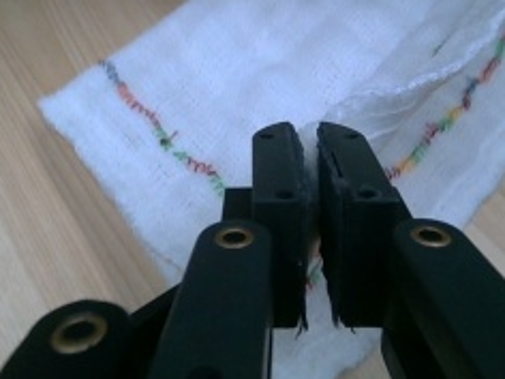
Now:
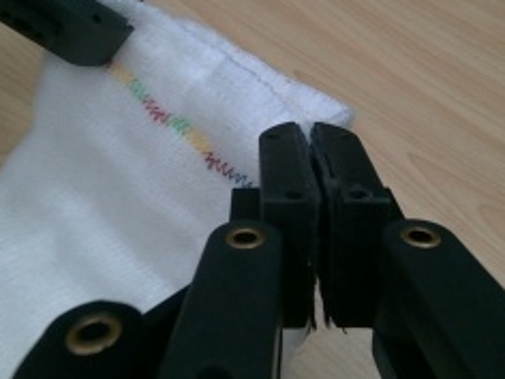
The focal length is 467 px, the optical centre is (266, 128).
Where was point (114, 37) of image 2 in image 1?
moved
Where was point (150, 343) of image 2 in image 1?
on the gripper
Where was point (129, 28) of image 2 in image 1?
moved
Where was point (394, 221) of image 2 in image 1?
on the gripper
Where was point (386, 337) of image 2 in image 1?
on the gripper
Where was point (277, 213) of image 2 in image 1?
on the gripper
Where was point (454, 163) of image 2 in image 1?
out of view
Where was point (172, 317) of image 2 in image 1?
on the gripper
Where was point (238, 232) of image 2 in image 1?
on the gripper
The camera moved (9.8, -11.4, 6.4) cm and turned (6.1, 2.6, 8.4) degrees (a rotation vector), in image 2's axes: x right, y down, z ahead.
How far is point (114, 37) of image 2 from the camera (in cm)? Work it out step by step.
Same point in image 1: it moved, so can't triangulate
Depth by eye ≈ 14.4 cm
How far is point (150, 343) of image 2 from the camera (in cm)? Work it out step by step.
Same point in image 1: it moves with the camera, so can't triangulate
Depth by eye ≈ 5.5 cm
